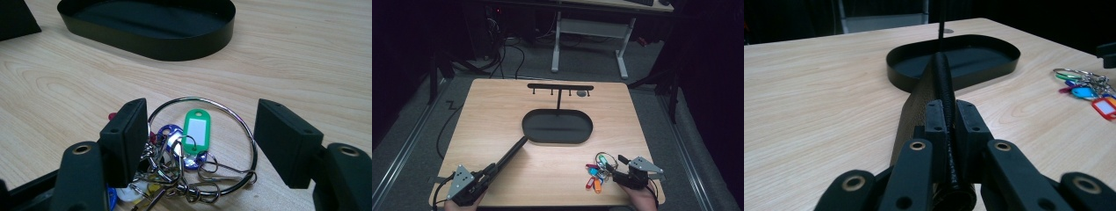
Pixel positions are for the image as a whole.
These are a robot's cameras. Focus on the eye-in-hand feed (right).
farther from camera: the rod seen at (942,25) than pixel (1015,201)?
yes
farther from camera: pixel (966,56) than pixel (853,72)?
yes
farther from camera: pixel (970,60) than pixel (949,95)?
yes
farther from camera: pixel (800,23) than pixel (1080,64)?
yes
what's the real distance the rod seen at (942,25) to pixel (970,60)
Roughly is fine. Spell it out.
four inches
